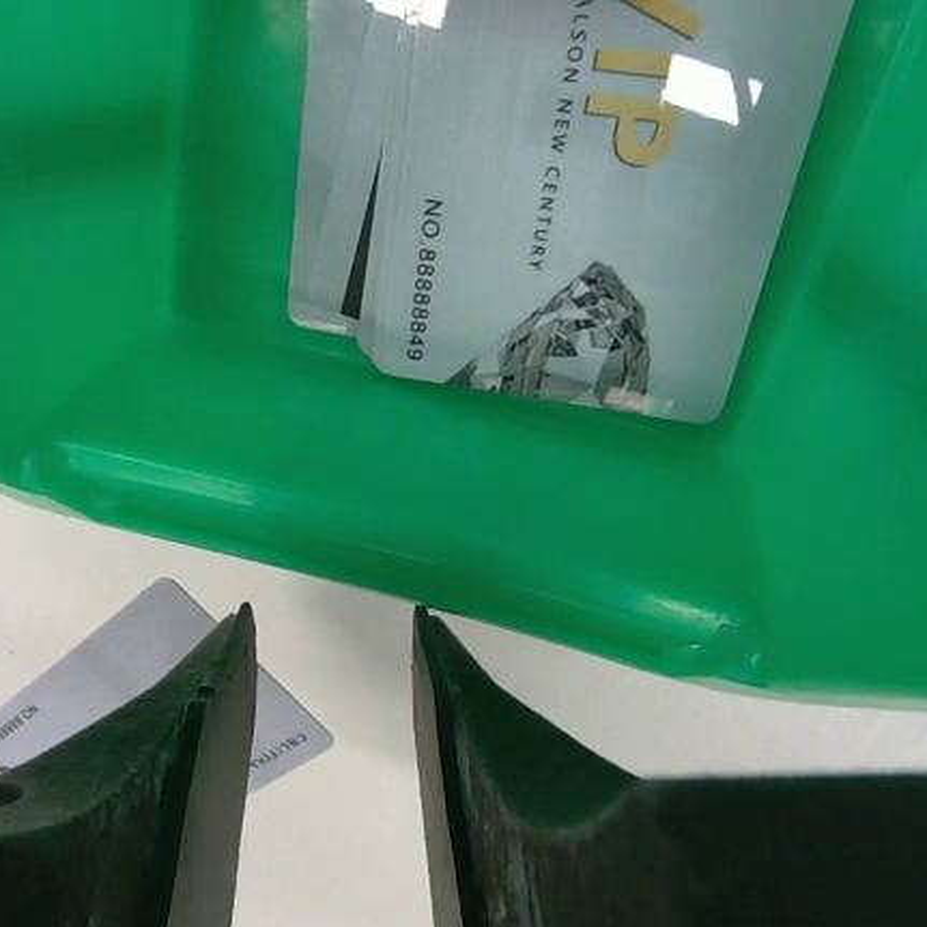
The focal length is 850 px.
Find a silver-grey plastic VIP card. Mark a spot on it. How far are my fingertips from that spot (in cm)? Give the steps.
Where the fingertips would meet: pixel (332, 632), depth: about 14.9 cm
Silver-grey plastic VIP card: pixel (592, 155), depth: about 11.6 cm
Ahead = object depth - fingertip depth = 11.6 - 14.9 = -3.3 cm
Right of the fingertips: about 3.7 cm
Down from the fingertips: about -7.0 cm
Distance = sqrt(ahead^2 + right^2 + down^2) = sqrt((-3.3)^2 + 3.7^2 + (-7.0)^2) = 8.6 cm
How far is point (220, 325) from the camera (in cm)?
14.5
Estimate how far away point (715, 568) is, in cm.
11.3
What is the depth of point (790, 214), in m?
0.117
